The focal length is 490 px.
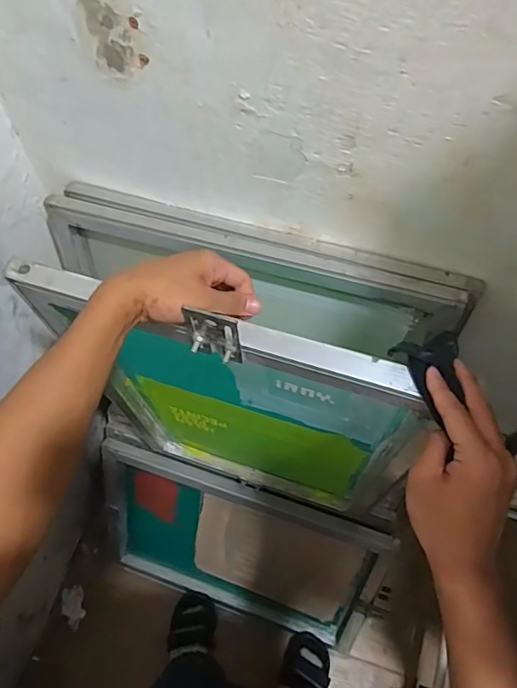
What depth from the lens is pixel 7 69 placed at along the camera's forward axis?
68.6 cm

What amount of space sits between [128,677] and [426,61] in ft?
5.01

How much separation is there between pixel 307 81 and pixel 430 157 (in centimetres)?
16.5

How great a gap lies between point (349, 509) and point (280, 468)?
15.7cm

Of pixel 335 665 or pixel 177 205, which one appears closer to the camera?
pixel 177 205

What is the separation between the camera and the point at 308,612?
124.1 cm

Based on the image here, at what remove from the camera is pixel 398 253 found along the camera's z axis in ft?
2.34

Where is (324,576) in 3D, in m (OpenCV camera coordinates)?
(0.158, 0.558, 1.172)

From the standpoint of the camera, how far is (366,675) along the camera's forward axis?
4.044ft

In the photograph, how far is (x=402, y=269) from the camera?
0.73 m

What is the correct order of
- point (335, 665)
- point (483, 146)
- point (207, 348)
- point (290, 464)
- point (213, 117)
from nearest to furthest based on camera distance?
point (207, 348) < point (483, 146) < point (213, 117) < point (290, 464) < point (335, 665)

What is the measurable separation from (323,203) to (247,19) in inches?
9.67

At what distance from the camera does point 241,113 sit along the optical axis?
597mm

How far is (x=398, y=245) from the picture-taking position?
2.287ft

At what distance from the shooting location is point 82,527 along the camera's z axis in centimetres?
136.4

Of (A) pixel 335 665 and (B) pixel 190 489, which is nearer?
(B) pixel 190 489

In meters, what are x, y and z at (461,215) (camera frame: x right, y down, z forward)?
(0.257, -0.163, 0.619)

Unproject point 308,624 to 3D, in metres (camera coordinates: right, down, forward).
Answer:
(0.127, 0.719, 1.249)

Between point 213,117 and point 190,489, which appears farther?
point 190,489

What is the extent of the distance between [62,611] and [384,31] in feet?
4.79

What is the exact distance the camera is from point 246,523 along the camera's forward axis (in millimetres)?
1135

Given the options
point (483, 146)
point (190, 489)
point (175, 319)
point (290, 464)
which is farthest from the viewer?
point (190, 489)

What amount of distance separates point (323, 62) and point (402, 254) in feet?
0.97
